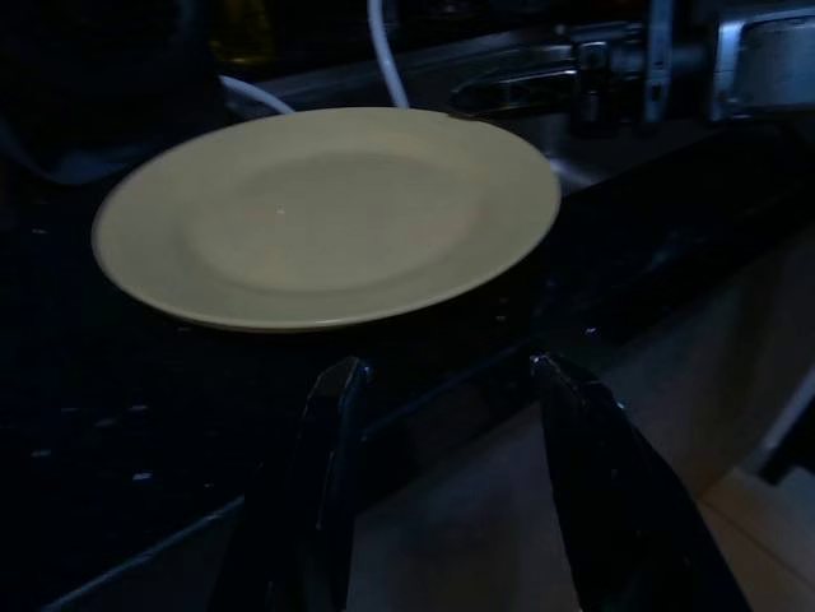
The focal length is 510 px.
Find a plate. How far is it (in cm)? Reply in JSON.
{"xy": [312, 219], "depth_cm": 26.9}
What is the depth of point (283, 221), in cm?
26.9
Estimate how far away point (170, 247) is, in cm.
23.8
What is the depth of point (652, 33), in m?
0.268
